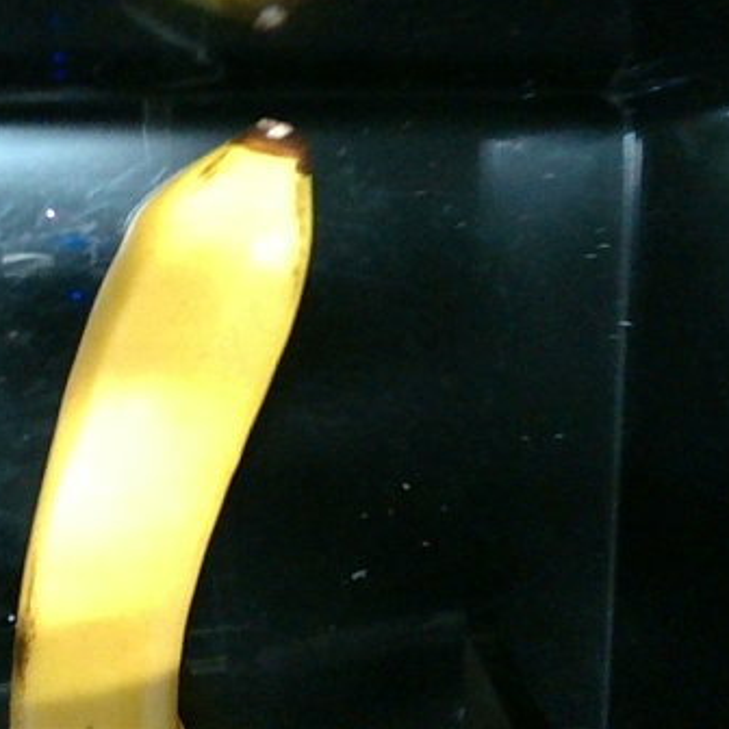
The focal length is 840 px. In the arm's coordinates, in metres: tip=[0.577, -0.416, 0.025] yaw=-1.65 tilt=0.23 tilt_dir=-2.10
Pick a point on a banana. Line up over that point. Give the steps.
Banana: at (146, 523)
Spot straight below the gripper: (200, 582)
Gap right in the image ≈ -0.013 m
Gap up in the image ≈ 0.030 m
Image right, in the arm's axes = (cos(yaw), sin(yaw)) = (cos(-1.65), sin(-1.65)) = (-0.079, -0.997)
Image up, in the arm's axes = (-sin(yaw), cos(yaw)) = (0.997, -0.079)
Move = gap right × image right + gap up × image up = -0.013 × (-0.079, -0.997) + 0.030 × (0.997, -0.079) = (0.031, 0.011) m
New position = tip + move = (0.577, -0.416) + (0.031, 0.011) = (0.608, -0.405) m
Length of the move = √(0.031² + 0.011²) = 0.033 m
Lined up already (within 0.02 m)? 0.033 ≥ 0.02, so no
